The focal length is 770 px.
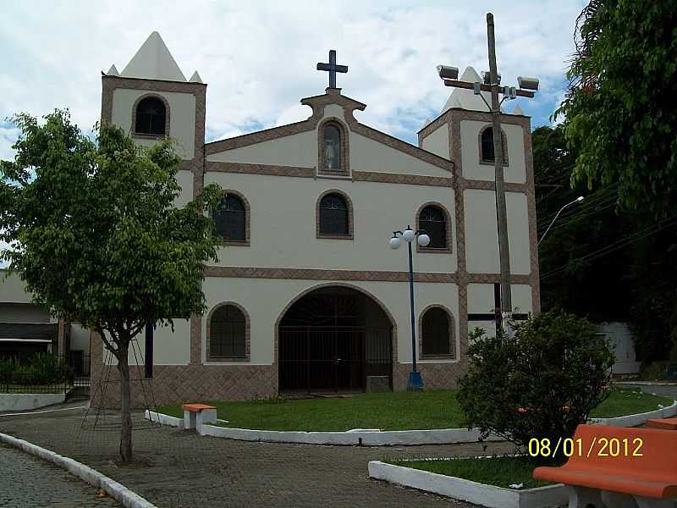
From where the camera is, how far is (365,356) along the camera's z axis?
995 inches

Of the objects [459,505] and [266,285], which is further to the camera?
[266,285]

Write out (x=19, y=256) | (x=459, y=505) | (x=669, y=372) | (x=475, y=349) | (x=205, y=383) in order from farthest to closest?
(x=669, y=372)
(x=205, y=383)
(x=19, y=256)
(x=475, y=349)
(x=459, y=505)

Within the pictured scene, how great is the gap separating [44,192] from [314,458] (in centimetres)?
568

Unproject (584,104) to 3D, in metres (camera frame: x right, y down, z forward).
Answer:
(2.51, -1.52, 7.82)

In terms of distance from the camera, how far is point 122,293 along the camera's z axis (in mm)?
10797

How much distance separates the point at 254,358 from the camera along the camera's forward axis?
2305 centimetres

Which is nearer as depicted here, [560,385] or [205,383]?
[560,385]

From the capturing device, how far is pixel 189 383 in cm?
2236

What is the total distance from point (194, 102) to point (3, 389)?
35.8ft

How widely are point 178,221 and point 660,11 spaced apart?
25.5ft

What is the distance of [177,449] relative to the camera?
43.0 ft

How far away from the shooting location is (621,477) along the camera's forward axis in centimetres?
642

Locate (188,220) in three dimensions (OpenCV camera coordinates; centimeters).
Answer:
(-239, -53, 1218)

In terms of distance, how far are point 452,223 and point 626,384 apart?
39.9ft

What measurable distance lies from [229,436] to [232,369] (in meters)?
8.41

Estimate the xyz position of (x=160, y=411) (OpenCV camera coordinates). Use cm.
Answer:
(-435, 385, 1870)

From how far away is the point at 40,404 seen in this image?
2428cm

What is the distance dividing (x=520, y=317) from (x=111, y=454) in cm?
1493

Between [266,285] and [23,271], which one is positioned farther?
[266,285]

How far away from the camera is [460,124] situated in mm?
26203

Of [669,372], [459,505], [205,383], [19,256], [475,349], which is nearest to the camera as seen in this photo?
[459,505]

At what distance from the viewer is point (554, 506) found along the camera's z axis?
7.63m
